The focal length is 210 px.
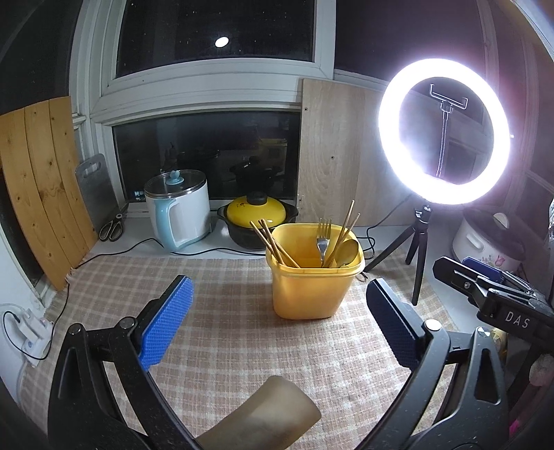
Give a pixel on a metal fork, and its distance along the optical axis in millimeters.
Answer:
(322,238), 366 millimeters

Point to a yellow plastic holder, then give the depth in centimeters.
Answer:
(307, 290), 29.2 centimeters

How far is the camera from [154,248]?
480 mm

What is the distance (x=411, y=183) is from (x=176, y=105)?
1.858 ft

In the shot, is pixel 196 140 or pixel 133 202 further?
pixel 133 202

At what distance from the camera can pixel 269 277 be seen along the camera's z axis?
1.434 ft

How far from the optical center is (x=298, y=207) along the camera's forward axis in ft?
1.908

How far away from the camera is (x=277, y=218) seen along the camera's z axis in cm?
48.9

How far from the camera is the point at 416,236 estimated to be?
39.0 cm

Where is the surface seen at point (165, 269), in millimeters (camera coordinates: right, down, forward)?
(-254, 113, 426)

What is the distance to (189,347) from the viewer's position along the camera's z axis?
0.282 metres

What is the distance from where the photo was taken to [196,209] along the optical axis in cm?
48.1

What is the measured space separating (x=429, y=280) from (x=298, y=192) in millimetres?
420

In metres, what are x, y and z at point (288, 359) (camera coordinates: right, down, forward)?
(0.016, 0.220, 0.282)

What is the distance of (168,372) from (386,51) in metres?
0.933

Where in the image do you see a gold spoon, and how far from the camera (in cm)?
(348, 250), 31.9 cm

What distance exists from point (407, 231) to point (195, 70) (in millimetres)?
619

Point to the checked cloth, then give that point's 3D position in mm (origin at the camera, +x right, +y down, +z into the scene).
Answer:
(225, 346), at (-85, 205, 294)

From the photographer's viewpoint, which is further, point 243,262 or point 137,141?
point 137,141

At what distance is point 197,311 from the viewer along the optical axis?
1.137 ft

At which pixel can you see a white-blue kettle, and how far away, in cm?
[180, 211], 44.7 cm

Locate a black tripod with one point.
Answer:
(415, 246)
